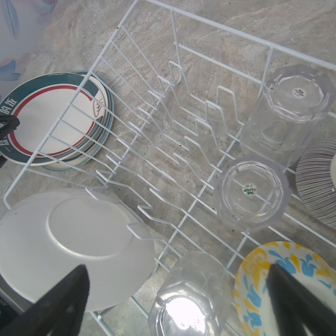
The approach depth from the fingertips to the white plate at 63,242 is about 8.0 centimeters.
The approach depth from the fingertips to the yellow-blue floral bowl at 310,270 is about 6.4 centimeters.
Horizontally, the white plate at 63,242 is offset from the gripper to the left.
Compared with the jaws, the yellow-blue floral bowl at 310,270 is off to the right.
